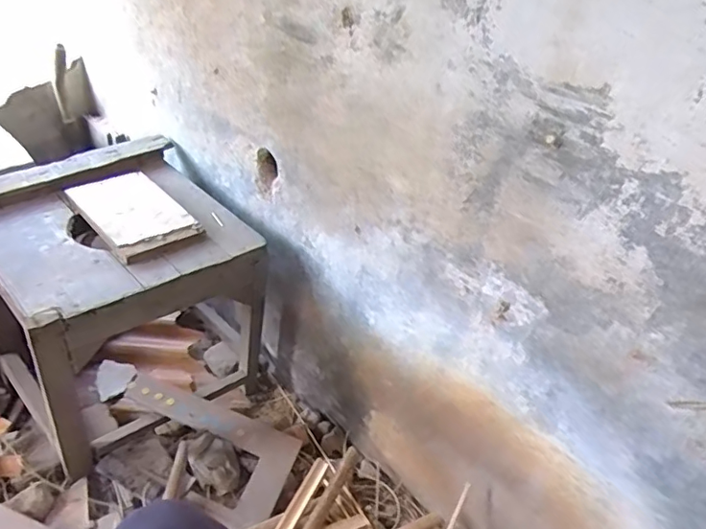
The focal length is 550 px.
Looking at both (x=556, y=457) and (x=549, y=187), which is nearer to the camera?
(x=549, y=187)

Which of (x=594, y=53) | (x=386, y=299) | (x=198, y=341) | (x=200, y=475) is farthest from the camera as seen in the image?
(x=198, y=341)

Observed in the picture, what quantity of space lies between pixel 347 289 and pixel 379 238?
15.8cm

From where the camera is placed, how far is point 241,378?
1.20 m

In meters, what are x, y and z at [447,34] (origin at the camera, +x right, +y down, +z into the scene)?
(0.113, -0.277, 0.660)

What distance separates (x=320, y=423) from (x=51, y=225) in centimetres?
66.7

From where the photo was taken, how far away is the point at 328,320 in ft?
3.47

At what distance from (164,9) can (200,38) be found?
22.6cm

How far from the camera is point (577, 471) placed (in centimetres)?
77.7

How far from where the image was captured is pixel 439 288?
2.697ft

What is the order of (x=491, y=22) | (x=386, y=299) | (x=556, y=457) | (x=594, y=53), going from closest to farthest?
(x=594, y=53) → (x=491, y=22) → (x=556, y=457) → (x=386, y=299)

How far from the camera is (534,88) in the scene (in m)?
0.61

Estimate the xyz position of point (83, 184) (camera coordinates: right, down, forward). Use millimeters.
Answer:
(-518, -154, 1032)

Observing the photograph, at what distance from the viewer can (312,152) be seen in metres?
0.91

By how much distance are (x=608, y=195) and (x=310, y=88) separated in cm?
47.2

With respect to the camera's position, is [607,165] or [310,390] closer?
[607,165]

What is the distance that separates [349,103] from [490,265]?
12.60 inches

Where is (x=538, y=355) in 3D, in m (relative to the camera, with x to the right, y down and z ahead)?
(0.250, 0.122, 0.747)

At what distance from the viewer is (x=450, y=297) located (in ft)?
2.68

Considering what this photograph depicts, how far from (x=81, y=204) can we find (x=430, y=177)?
25.95 inches

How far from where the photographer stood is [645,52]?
1.735ft

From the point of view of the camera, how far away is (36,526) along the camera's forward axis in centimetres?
88.8

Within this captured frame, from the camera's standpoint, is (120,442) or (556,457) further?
(120,442)
